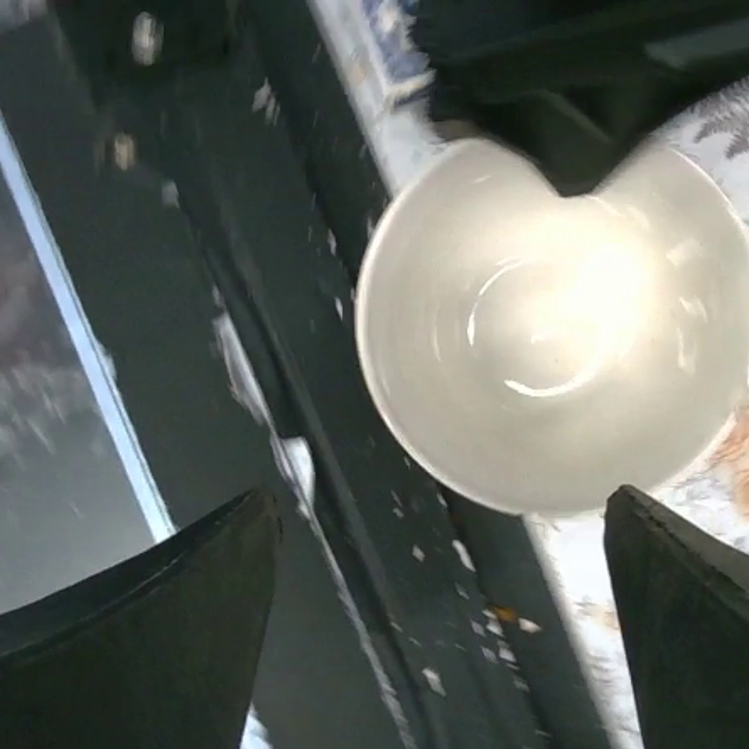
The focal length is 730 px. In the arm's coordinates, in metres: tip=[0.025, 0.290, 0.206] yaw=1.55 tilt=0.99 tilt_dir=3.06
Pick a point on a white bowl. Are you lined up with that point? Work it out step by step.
White bowl: at (564, 312)
Going straight down, the gripper lands at: (406, 499)
Error right in the image ~ 0.053 m
Error up in the image ~ 0.066 m
Image right, in the arm's axes = (cos(yaw), sin(yaw)) = (cos(1.55), sin(1.55)) = (0.021, 1.000)
Image up, in the arm's axes = (-sin(yaw), cos(yaw)) = (-1.000, 0.021)
Move = error right * image right + error up * image up = 0.053 * (0.021, 1.000) + 0.066 * (-1.000, 0.021) = (-0.065, 0.054) m
Target = tip + move = (0.025, 0.290) + (-0.065, 0.054) = (-0.040, 0.344) m
Distance to move = sqrt((-0.065)**2 + 0.054**2) = 0.085 m
Lined up (within 0.02 m)? 0.085 >= 0.02, so no
